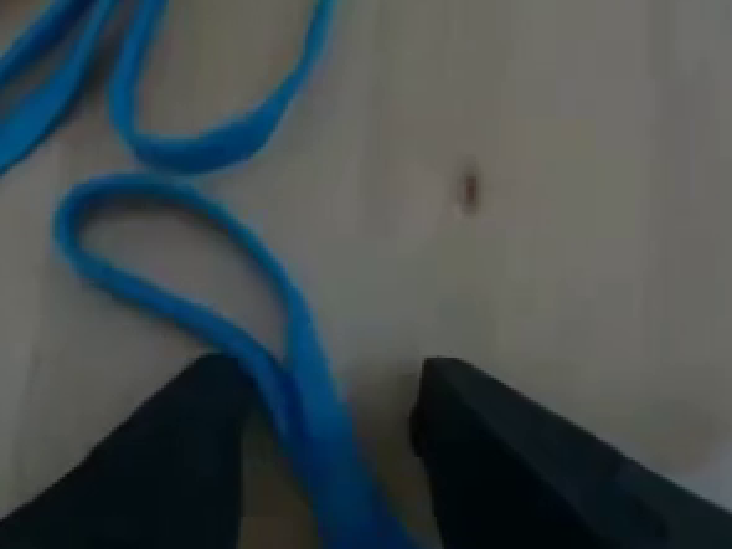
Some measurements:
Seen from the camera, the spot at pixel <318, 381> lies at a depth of 9.9 cm.
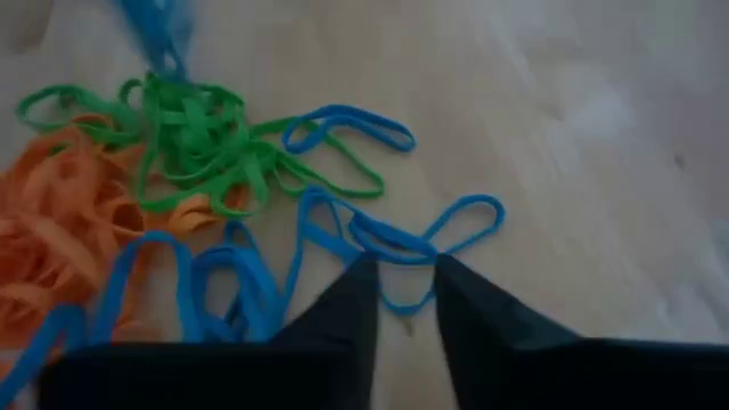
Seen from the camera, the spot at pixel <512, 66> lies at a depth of 23.7 cm.
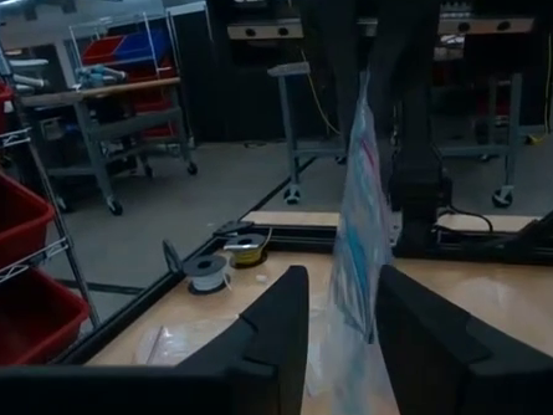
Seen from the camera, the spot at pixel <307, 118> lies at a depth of 381.4 cm.
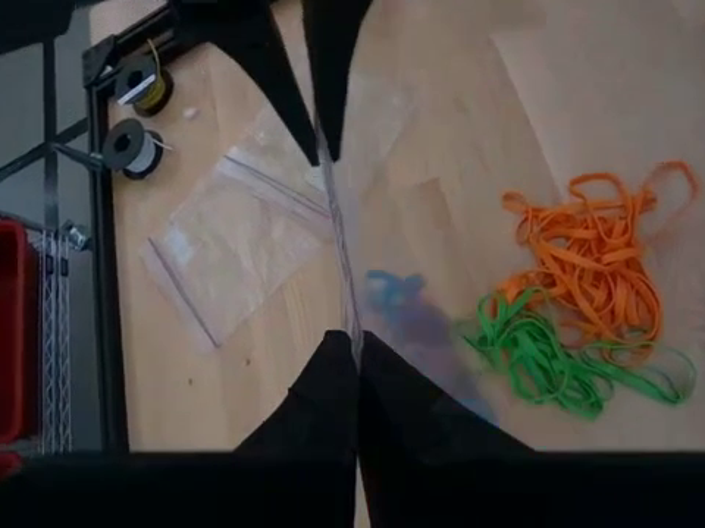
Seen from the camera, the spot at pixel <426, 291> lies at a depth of 41.8 cm.
